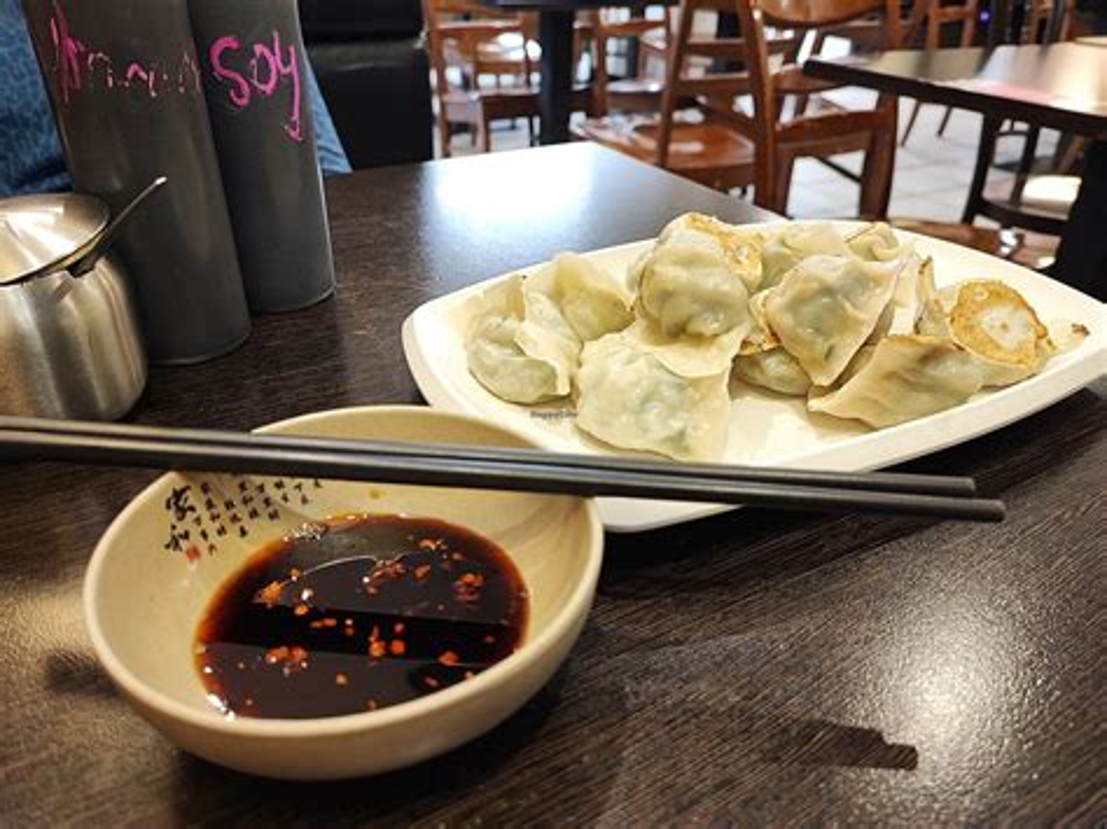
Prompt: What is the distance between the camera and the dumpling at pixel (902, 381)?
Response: 17.4 inches

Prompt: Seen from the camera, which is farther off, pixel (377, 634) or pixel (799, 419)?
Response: pixel (799, 419)

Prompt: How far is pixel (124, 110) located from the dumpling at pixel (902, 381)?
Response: 12.3 inches

